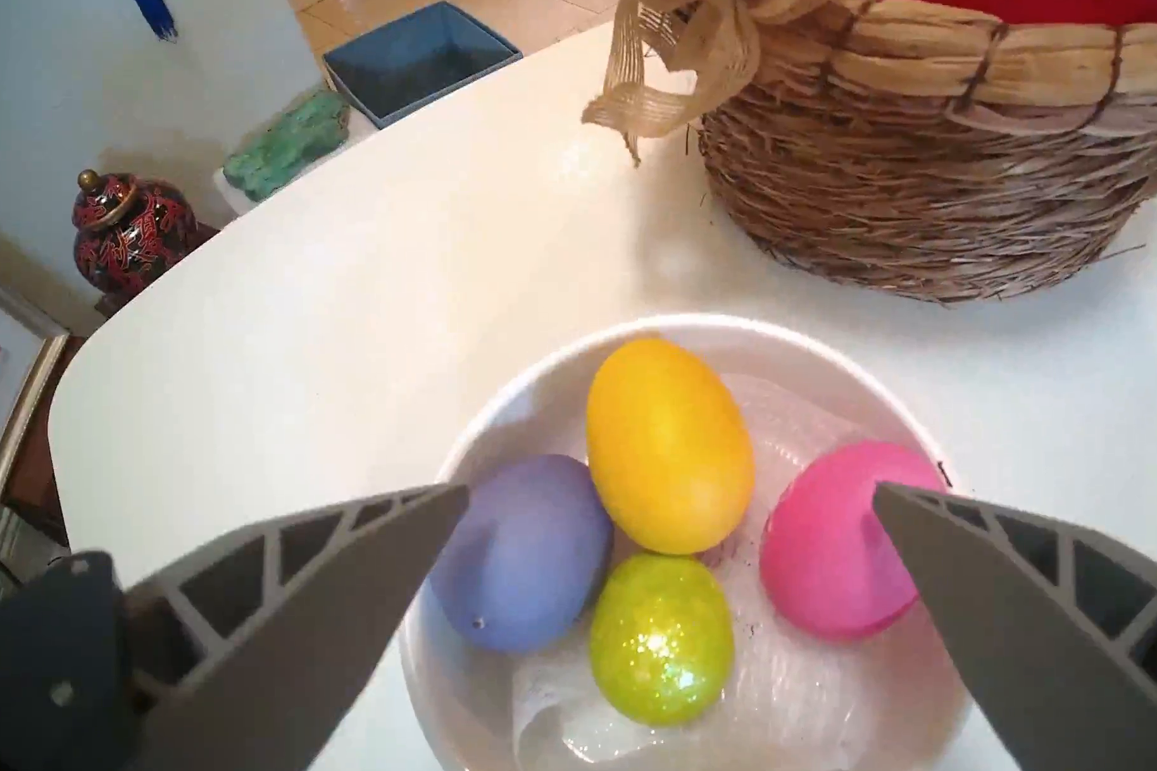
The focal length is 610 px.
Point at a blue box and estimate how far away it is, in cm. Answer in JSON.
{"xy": [425, 54], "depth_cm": 142.5}
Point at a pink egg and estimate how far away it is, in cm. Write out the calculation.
Pixel: (835, 577)
Edges: (821, 637), (873, 441)
Span in the image = sqrt((873 - 821)^2 + (637 - 441)^2) = 203 px
Physical span ≈ 4.8 cm
Depth = focal length * physical span / span in the image = 610 * 4.8 / 203 = 14.4 cm
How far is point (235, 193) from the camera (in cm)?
105.6
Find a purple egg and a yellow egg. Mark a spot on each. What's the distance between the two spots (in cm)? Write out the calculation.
Purple egg: pixel (520, 564), depth ≈ 13.5 cm
Yellow egg: pixel (666, 437), depth ≈ 14.2 cm
Gap across the image ≈ 4.3 cm
Depth gap = 14.2 - 13.5 = 0.7 cm
Distance = sqrt(gap across the image^2 + depth gap^2) = sqrt(4.3^2 + 0.7^2) = 4.4 cm
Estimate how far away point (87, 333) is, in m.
1.013
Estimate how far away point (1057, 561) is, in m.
0.075
